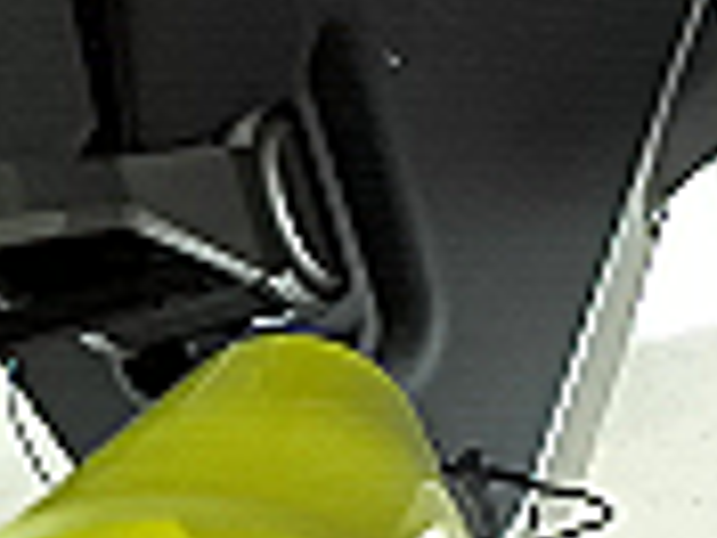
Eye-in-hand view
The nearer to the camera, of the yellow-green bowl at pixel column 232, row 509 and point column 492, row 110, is the yellow-green bowl at pixel column 232, row 509.
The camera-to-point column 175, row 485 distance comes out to 4.5 inches.
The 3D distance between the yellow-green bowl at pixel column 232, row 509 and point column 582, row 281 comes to 13.4 inches.
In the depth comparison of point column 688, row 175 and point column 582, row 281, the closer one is point column 582, row 281.
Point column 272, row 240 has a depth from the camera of 15.8 inches.
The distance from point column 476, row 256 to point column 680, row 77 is 5.6 inches.
